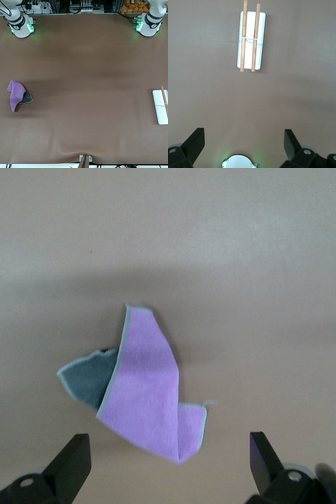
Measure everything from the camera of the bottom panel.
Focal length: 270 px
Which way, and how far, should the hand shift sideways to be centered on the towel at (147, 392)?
I'd say 4.6 cm to the left.

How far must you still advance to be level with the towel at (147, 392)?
I'd say 21.8 cm.

